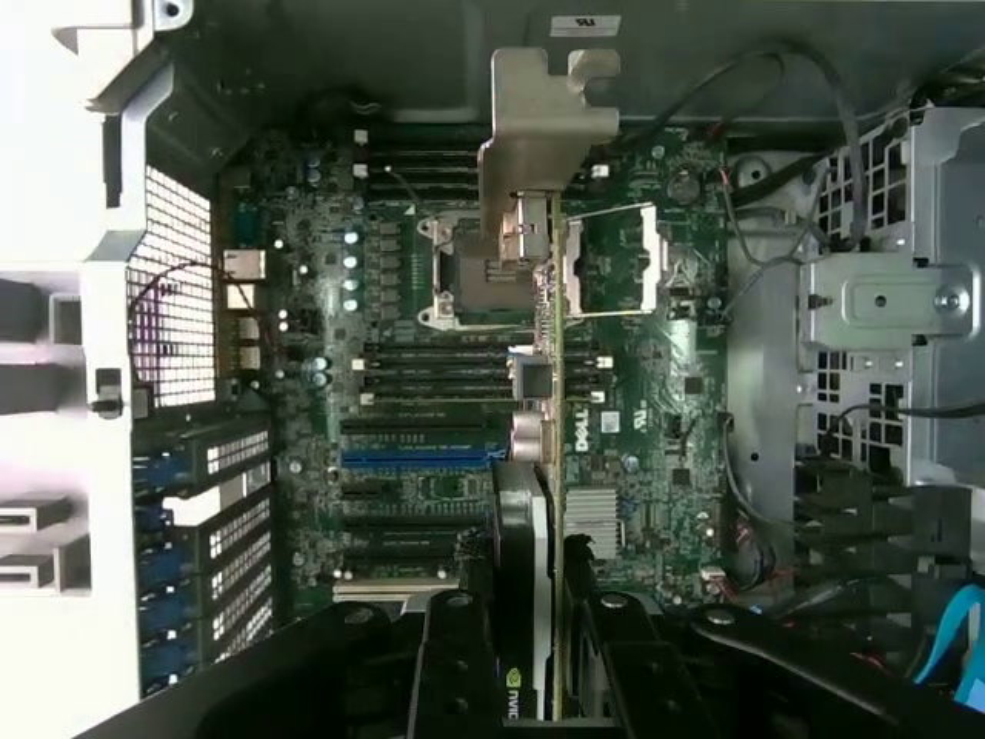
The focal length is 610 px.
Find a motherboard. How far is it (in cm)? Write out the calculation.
Location: (385, 330)
Opposite edges: (224, 370), (724, 355)
Apparent size = sqrt((724 - 224)^2 + (370 - 355)^2) = 500 px
Physical size: about 30.7 cm
Distance from the camera = focal length * physical size / apparent size = 610 * 30.7 / 500 = 37.5 cm
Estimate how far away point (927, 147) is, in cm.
30.2
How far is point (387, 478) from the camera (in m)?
0.381
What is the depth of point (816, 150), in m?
0.394
